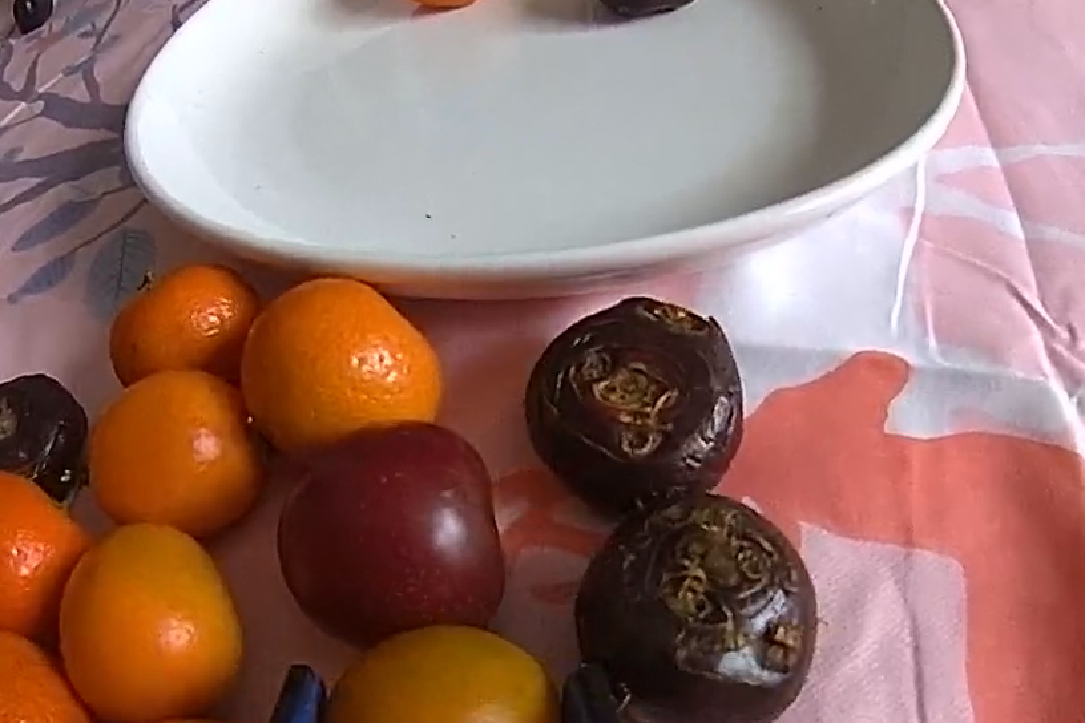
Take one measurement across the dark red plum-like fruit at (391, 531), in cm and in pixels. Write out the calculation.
Real size ≈ 3.7 cm
Endpoints: (276, 550), (495, 514)
Apparent size = √((495 - 276)² + (550 - 514)²) = 222 px
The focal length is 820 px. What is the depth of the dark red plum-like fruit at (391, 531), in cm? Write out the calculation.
Depth = focal length × real size / apparent size = 820 × 3.7 / 222 = 13.7 cm
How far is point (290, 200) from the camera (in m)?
0.21
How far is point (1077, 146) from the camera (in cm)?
17.8
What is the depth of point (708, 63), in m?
0.22
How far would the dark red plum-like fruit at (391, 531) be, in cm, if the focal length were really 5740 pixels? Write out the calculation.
Depth = focal length × real size / apparent size = 5740 × 3.7 / 222 = 95.7 cm
